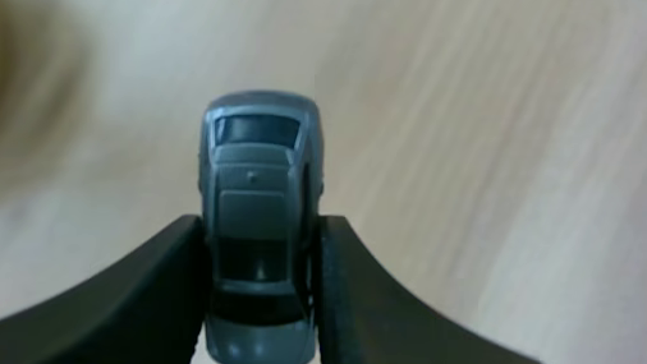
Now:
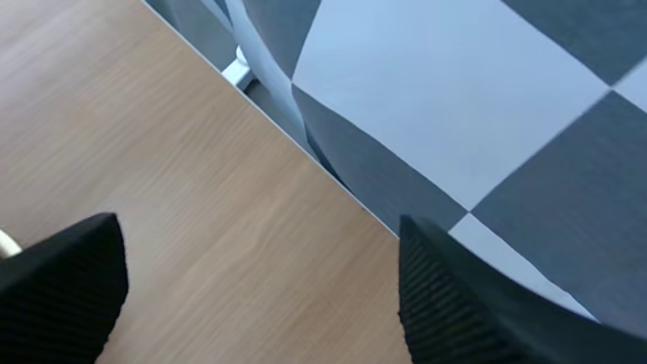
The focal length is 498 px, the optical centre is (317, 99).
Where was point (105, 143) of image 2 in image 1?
out of view
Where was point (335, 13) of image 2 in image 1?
out of view
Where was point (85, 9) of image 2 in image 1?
out of view
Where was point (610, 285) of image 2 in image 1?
out of view
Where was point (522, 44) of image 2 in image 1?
out of view
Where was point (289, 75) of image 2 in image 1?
out of view
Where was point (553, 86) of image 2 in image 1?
out of view
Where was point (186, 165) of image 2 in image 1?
out of view
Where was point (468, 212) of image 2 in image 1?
out of view
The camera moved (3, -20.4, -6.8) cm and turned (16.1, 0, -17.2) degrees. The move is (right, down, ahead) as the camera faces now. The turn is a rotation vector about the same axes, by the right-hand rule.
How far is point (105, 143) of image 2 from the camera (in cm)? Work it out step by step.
Same point in image 1: out of view, so can't triangulate
Estimated depth ≈ 42.8 cm
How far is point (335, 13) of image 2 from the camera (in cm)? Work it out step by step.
Same point in image 1: out of view, so can't triangulate
Estimated depth ≈ 30.8 cm
